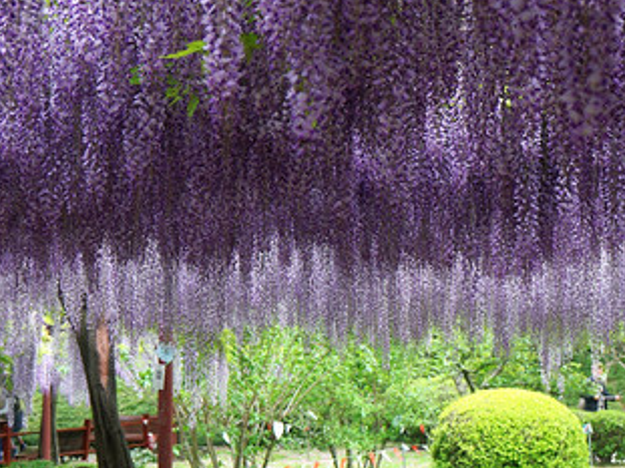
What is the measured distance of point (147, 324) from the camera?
8.92 metres

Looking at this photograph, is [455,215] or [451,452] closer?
[455,215]

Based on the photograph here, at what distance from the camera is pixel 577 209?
6.43 m

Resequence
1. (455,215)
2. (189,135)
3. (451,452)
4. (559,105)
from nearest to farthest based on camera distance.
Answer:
(559,105), (189,135), (455,215), (451,452)

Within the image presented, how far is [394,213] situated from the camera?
21.2 ft

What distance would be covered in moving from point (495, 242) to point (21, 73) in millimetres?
2779

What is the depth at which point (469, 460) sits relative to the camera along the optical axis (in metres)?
13.3

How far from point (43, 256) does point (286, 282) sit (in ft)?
6.20

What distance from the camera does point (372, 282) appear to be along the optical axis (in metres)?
8.41

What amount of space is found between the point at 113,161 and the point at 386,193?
4.77 ft

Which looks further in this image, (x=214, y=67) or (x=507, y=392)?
(x=507, y=392)

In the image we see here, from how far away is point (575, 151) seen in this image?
411 centimetres

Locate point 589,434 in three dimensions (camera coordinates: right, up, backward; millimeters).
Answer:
(4448, -3229, -18719)

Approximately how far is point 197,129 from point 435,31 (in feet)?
7.35

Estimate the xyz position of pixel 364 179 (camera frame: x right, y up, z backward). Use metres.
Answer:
(0.27, 0.28, -6.20)

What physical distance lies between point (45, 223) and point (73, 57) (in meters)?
1.52

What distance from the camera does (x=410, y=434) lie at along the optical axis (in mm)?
20973

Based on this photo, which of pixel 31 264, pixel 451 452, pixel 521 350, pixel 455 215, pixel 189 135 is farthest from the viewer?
pixel 521 350

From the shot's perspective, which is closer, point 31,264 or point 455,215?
point 455,215

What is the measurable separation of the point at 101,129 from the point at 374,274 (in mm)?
3181

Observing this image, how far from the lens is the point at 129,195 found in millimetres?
6077

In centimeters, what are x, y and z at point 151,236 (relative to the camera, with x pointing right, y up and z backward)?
(-95, -1, -711)

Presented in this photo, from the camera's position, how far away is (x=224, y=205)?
628cm
